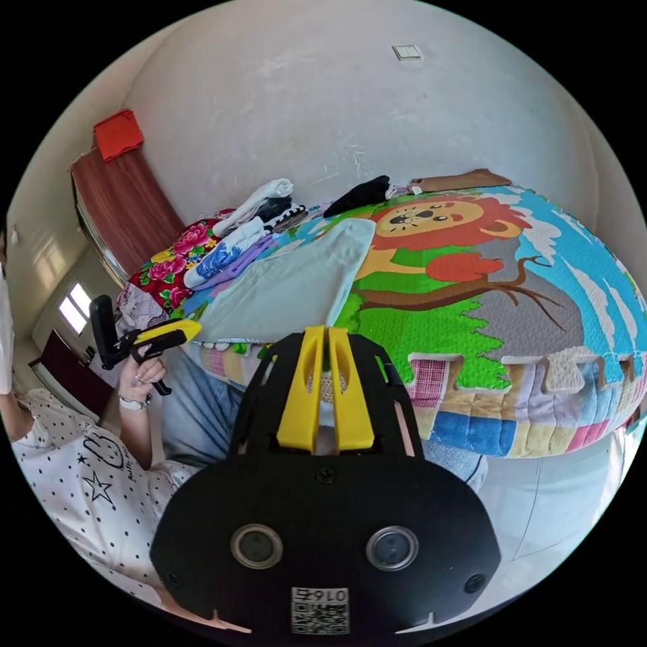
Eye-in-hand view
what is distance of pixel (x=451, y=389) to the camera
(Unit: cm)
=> ~19.8cm.
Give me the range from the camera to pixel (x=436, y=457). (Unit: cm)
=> ~16.7cm.
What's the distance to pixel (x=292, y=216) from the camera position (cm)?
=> ~110.9cm.
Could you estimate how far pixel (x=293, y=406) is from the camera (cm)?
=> ~7.0cm.
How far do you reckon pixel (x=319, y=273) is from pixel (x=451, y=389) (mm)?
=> ~333mm.
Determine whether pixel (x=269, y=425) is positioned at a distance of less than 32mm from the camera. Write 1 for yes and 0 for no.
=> 0
